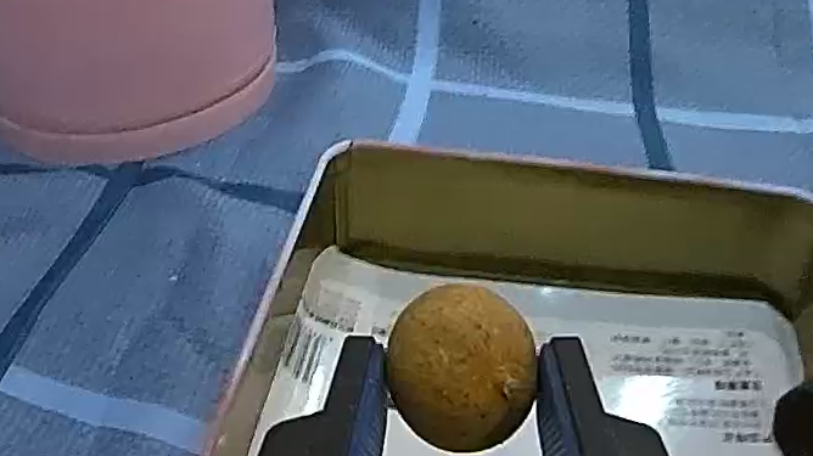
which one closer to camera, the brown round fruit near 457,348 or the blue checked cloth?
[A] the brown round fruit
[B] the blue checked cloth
[A]

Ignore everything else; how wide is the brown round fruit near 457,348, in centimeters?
2.3 centimetres

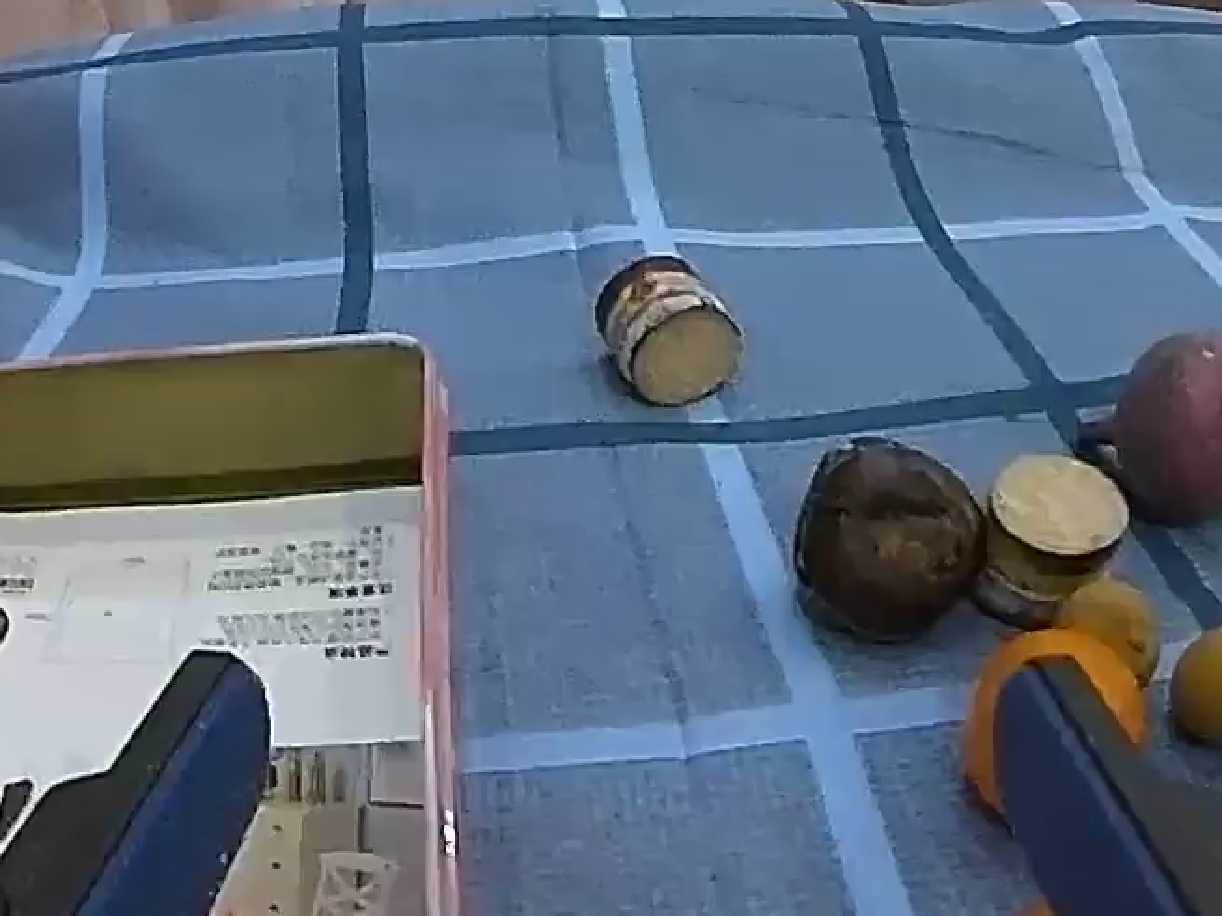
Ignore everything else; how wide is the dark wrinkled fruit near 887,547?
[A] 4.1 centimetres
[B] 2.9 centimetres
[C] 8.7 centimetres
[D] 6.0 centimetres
[A]

